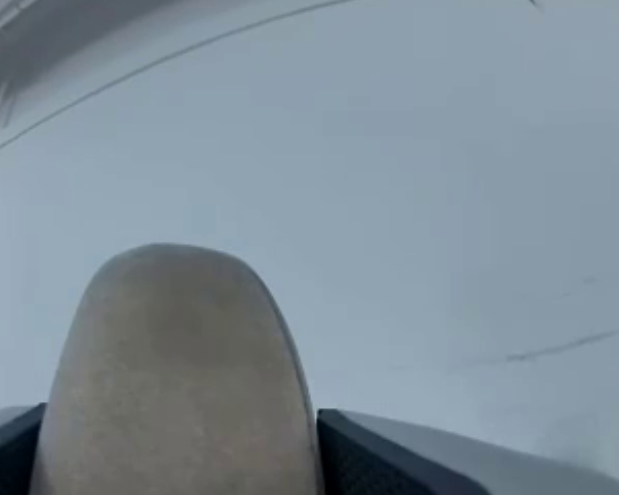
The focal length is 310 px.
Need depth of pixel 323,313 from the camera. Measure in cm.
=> 65 centimeters
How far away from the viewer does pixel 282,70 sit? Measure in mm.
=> 856 millimeters
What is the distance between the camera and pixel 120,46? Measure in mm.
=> 1024 millimeters
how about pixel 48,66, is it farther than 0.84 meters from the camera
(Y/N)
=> Y
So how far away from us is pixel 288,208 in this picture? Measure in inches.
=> 29 inches
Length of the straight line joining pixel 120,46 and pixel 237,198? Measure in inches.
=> 39 inches
